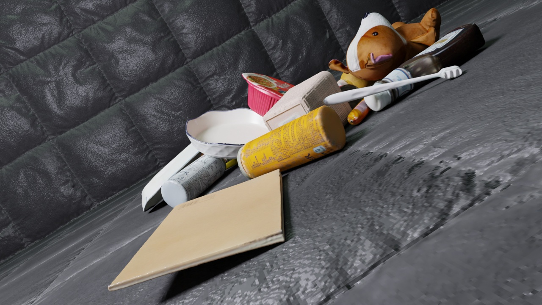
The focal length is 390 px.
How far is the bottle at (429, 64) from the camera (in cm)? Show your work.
Opposite edges: (368, 107), (480, 31)
Real span across the view ≈ 20.1 cm
Apparent span = sqrt((480 - 368)^2 + (107 - 31)^2) = 135 px
Distance from the camera = focal length * real span / apparent span = 390 * 20.1 / 135 = 58.1 cm
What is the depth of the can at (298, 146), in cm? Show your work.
Opposite edges: (241, 171), (341, 121)
Real span across the view ≈ 14.9 cm
Apparent span = sqrt((341 - 241)^2 + (171 - 121)^2) = 112 px
Distance from the camera = focal length * real span / apparent span = 390 * 14.9 / 112 = 51.9 cm
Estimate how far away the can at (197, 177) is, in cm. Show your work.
Opposite edges: (164, 200), (224, 159)
Real span across the view ≈ 14.0 cm
Apparent span = sqrt((224 - 164)^2 + (200 - 159)^2) = 73 px
Distance from the camera = focal length * real span / apparent span = 390 * 14.0 / 73 = 74.8 cm
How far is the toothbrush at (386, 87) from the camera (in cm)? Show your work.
Opposite edges: (323, 101), (461, 70)
Real span across the view ≈ 19.0 cm
Apparent span = sqrt((461 - 323)^2 + (101 - 70)^2) = 141 px
Distance from the camera = focal length * real span / apparent span = 390 * 19.0 / 141 = 52.6 cm
